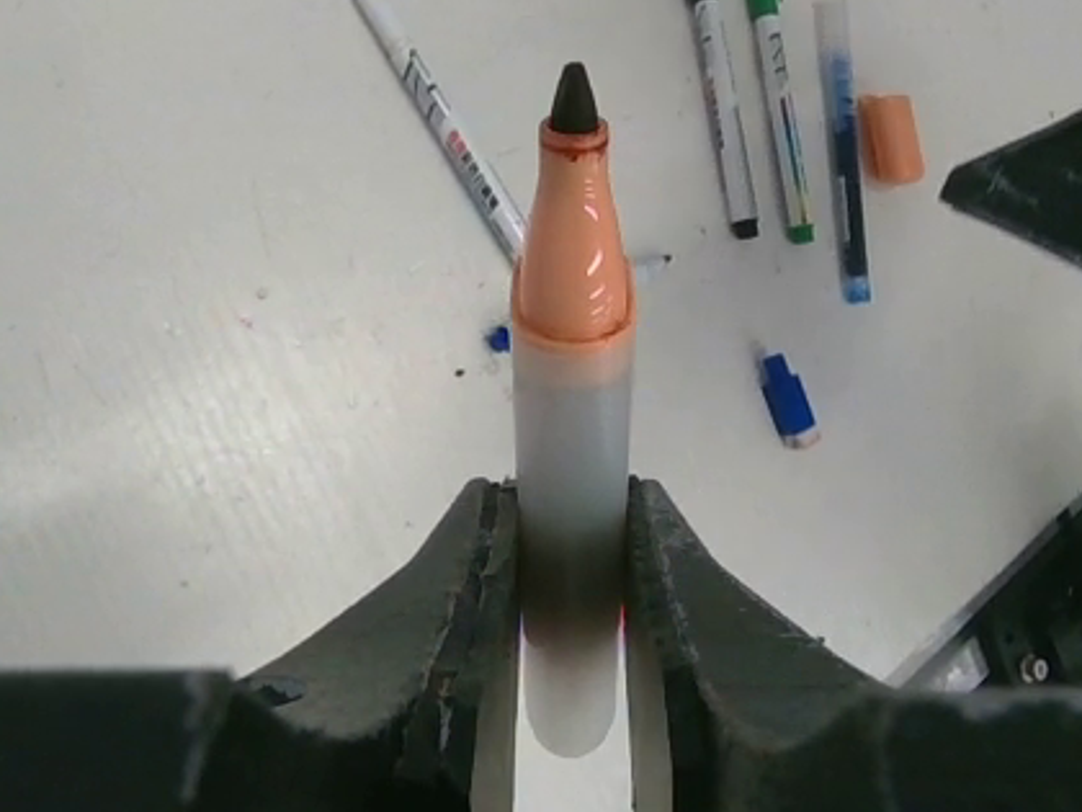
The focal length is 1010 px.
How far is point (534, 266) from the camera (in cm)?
10.8
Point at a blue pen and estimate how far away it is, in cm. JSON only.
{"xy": [835, 9], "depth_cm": 46.9}
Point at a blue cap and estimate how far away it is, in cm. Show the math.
Pixel: (784, 387)
Endpoints: (769, 354), (803, 446)
Size in the image = √((803 - 769)² + (446 - 354)²) = 98 px
Real size ≈ 4.0 cm
Depth = focal length · real size / size in the image = 1010 · 4.0 / 98 = 41.2 cm
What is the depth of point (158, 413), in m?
0.291
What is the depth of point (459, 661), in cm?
8.4
